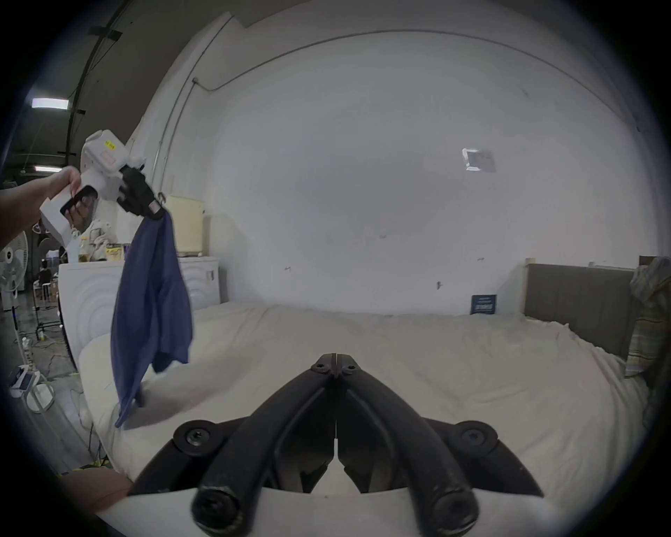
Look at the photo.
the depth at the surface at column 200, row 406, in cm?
I'd estimate 30.7 centimeters.
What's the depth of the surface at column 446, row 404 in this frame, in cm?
Estimated at 33.2 centimeters.
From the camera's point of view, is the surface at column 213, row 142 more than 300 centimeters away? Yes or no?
No.
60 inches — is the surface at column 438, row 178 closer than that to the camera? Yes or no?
Yes.
